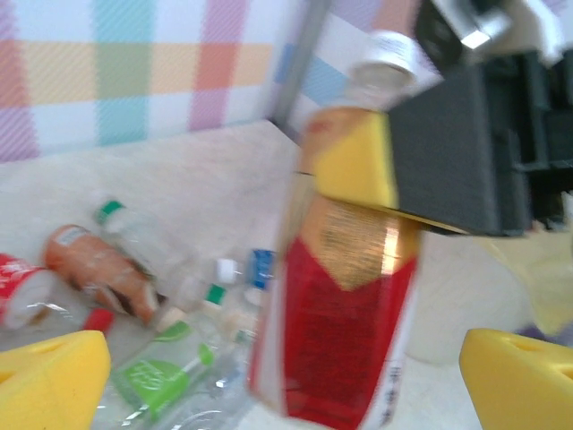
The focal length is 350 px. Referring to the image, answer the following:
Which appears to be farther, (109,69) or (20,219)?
(109,69)

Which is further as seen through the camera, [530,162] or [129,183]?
[129,183]

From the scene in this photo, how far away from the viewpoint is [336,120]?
150mm

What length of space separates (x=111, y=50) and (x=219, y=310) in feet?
1.310

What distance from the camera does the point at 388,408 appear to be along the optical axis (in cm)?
14.4

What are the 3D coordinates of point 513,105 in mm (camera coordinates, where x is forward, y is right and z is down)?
(102, 68, -33)

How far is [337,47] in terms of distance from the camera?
71.5 cm

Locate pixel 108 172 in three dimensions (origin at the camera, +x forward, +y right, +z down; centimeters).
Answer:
(54.2, -26.8, -6.8)

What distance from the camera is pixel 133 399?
0.290 meters

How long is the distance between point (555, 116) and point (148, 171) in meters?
0.559

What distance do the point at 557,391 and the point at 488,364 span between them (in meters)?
0.020

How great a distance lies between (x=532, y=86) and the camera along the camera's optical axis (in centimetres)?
10.4

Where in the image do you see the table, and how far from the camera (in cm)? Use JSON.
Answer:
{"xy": [179, 179], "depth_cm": 58.3}

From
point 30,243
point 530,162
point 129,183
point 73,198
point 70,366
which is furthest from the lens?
point 129,183

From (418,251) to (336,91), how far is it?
2.220 ft

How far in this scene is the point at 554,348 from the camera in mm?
77

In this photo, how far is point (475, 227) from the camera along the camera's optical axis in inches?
3.86

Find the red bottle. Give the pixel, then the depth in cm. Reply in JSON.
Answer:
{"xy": [345, 322], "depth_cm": 13.9}

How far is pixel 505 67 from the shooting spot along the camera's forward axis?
0.099 metres
